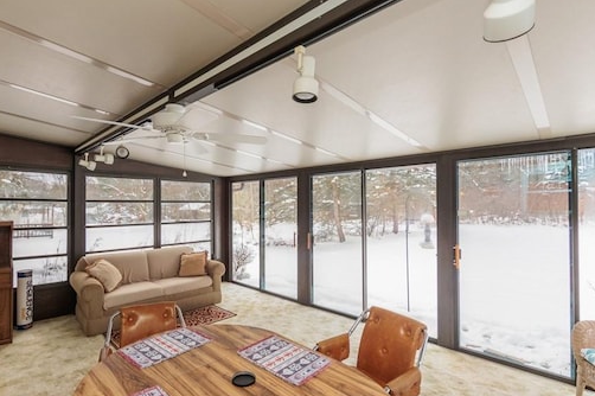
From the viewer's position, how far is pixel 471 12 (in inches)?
56.0

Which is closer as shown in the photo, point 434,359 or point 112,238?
point 434,359

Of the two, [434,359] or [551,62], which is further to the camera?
[434,359]

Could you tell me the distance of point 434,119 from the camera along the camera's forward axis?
271 centimetres

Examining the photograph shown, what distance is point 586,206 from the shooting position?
3062mm

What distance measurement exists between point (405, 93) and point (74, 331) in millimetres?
4656

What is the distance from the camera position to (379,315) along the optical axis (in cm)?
212

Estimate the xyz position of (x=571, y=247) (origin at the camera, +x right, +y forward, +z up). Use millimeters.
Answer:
(2579, 3089, -478)

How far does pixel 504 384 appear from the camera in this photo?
2.90 meters

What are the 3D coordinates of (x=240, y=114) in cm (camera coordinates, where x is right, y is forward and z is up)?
(-54, 281, 76)

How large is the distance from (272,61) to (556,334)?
371cm

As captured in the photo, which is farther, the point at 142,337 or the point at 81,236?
the point at 81,236

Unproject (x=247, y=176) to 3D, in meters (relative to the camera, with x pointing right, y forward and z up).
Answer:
(-1.07, 6.26, 0.44)

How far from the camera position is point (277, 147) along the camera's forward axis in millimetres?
3895

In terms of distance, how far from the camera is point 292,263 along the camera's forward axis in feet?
18.2

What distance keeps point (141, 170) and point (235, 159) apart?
73.0 inches

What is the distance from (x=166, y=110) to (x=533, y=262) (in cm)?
380

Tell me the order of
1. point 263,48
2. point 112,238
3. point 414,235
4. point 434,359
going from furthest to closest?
point 112,238, point 414,235, point 434,359, point 263,48

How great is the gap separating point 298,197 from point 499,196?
285cm

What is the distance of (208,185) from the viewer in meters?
6.40

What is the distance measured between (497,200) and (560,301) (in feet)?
3.67

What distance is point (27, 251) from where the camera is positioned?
4.05 metres

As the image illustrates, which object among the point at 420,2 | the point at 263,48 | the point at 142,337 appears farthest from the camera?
the point at 142,337
